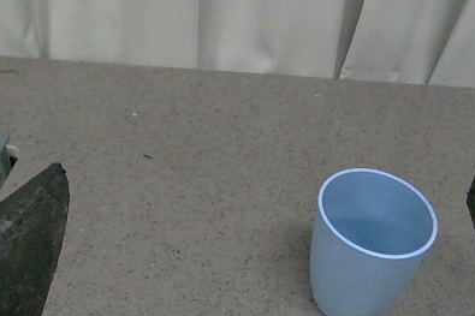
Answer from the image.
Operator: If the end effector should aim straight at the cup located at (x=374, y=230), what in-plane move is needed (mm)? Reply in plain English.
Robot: 111 mm to the right and 209 mm down in the tool frame.
